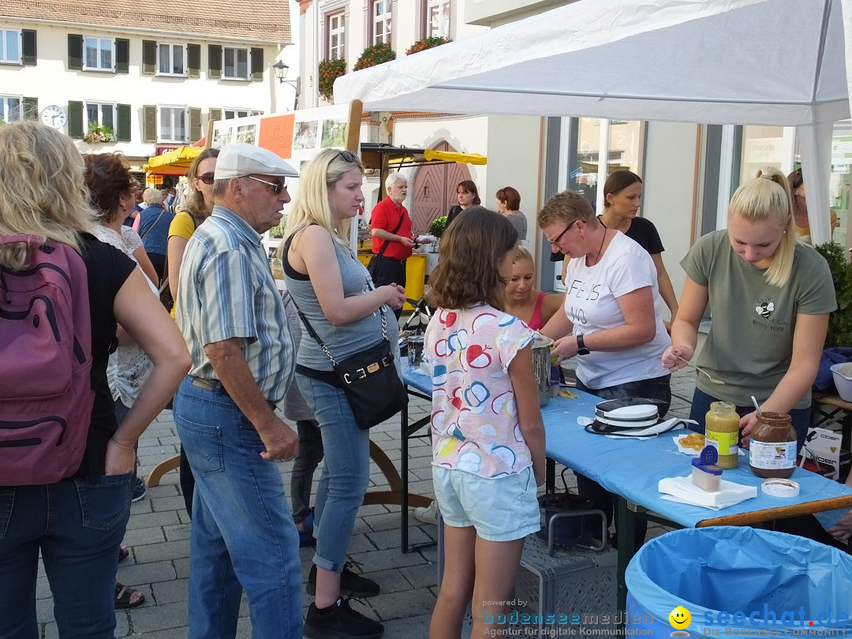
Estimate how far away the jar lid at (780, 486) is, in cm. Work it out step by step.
Edge pixels: (761, 486), (799, 489)
True span: about 10.5 cm
Apparent span = sqrt((799 - 761)^2 + (489 - 486)^2) = 38 px
Focal length: about 830 px
Depth = focal length * true span / apparent span = 830 * 10.5 / 38 = 229.3 cm
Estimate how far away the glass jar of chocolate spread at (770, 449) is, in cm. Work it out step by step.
Edge pixels: (773, 412), (773, 478)
True span: about 18.5 cm
Apparent span = 478 - 412 = 66 px
Depth = focal length * true span / apparent span = 830 * 18.5 / 66 = 232.7 cm
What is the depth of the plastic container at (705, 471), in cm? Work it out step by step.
Edge pixels: (708, 444), (707, 491)
True span: about 12.8 cm
Apparent span = sqrt((708 - 707)^2 + (491 - 444)^2) = 47 px
Depth = focal length * true span / apparent span = 830 * 12.8 / 47 = 226.0 cm
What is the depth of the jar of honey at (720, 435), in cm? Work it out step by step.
Edge pixels: (724, 401), (723, 469)
True span: about 19.8 cm
Apparent span = sqrt((724 - 723)^2 + (469 - 401)^2) = 68 px
Depth = focal length * true span / apparent span = 830 * 19.8 / 68 = 241.7 cm
